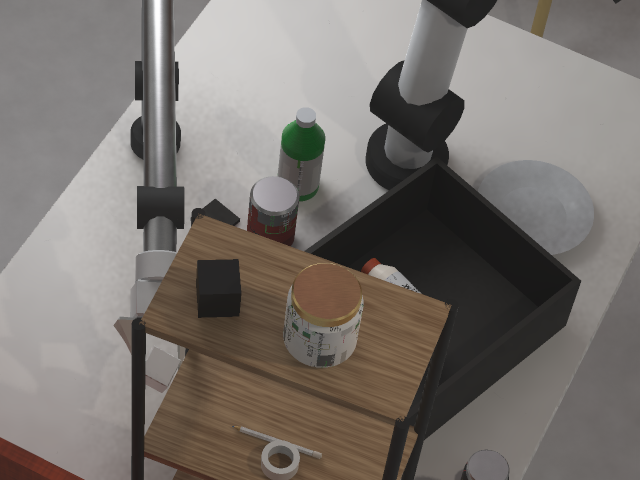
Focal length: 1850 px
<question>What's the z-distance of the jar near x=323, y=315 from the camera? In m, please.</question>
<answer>From the lens, the jar near x=323, y=315 is about 1.97 m away.</answer>
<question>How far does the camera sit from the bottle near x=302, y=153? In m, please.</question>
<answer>The z-distance from the camera to the bottle near x=302, y=153 is 2.80 m.</answer>
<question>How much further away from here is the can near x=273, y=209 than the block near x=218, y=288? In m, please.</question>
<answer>The can near x=273, y=209 is more remote from the camera than the block near x=218, y=288 by 0.71 m.</answer>
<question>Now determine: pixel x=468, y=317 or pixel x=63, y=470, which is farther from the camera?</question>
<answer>Of pixel x=468, y=317 and pixel x=63, y=470, the one with the larger depth is pixel x=468, y=317.</answer>
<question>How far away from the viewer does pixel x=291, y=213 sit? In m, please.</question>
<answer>Relative to the camera, pixel x=291, y=213 sits at a depth of 2.76 m.</answer>
